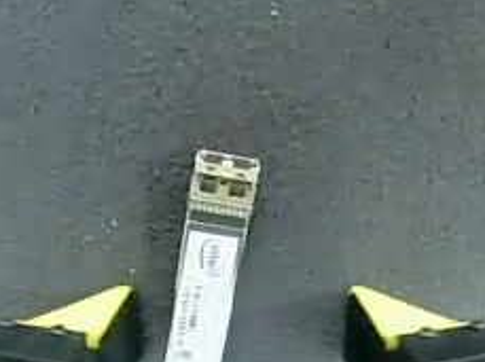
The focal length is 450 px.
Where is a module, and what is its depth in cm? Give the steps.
Location: (212, 288)
Endpoints: (179, 261), (237, 270)
Size in the image = sqrt((237 - 179)^2 + (270 - 261)^2) = 59 px
Physical size: about 1.3 cm
Distance from the camera = focal length * physical size / size in the image = 450 * 1.3 / 59 = 9.9 cm
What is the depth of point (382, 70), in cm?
10.5
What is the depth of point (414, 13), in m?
0.105
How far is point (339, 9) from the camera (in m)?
0.104
